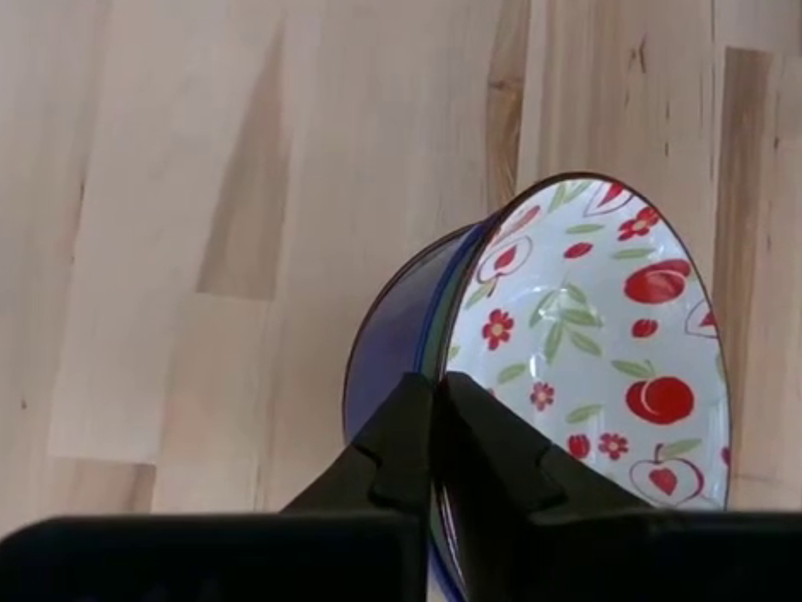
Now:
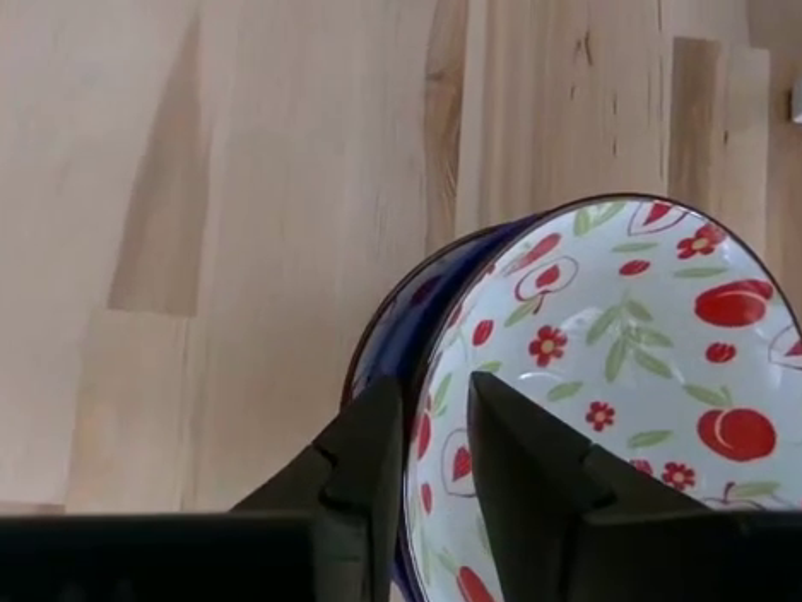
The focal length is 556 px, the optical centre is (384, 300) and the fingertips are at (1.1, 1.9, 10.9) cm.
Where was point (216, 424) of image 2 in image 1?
[290, 400]
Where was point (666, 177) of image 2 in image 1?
[715, 178]
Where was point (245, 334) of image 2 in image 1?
[317, 318]
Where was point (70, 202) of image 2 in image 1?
[166, 197]
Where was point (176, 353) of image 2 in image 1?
[256, 333]
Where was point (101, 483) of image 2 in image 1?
[188, 449]
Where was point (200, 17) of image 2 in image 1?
[284, 31]
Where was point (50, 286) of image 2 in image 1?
[147, 271]
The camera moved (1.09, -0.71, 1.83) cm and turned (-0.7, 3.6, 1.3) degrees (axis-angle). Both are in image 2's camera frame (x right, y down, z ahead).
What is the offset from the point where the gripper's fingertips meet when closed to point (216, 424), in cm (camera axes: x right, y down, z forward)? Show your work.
In image 1: (290, 400)
Lens distortion: small
Without the rotation = (290, 400) rotated by (0.7, -3.6, -1.3) degrees = (256, 397)
Disparity in x = 256 − 216 = 40 px
Pixels from centre = 256 − 384 = -128 px
Depth = (focal length × move right − pixels from centre × move ahead) ÷ disparity = (556 × 1.09 − (-128) × 1.83) ÷ 40 = (606.04 − (-234.24)) ÷ 40 = 840.28 ÷ 40 = 21.0 cm
Right of the camera = (x − centre x) × depth ÷ focal length = (216 − 384) × 21.0 ÷ 556 = -6.3 cm
Down from the camera = (y − centre y) × depth ÷ focal length = (424 − 300) × 21.0 ÷ 556 = 4.7 cm
From the fingertips = (right, down, depth) − fingertips = (-6.3, 4.7, 21.0) − (1.1, 1.9, 10.9) = (-7.4, 2.8, 10.1) cm
Between the fingers? no
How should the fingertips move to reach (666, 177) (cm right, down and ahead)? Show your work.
In image 1: (715, 178)
Lens distortion: small
Without the rotation = (715, 178) rotated by (0.7, -3.6, -1.3) degrees = (667, 168)
Disparity in y = 168 − 177 = -9 px, too small to triangulate
Depth ≈ 22.7 cm
Right of the camera = (x − centre x) × depth ÷ focal length = (666 − 384) × 22.7 ÷ 556 = 11.5 cm
Down from the camera = (y − centre y) × depth ÷ focal length = (177 − 300) × 22.7 ÷ 556 = -5.0 cm
From the fingertips = (right, down, depth) − fingertips = (11.5, -5.0, 22.7) − (1.1, 1.9, 10.9) = (10.4, -6.9, 11.8) cm
Between the fingers? no
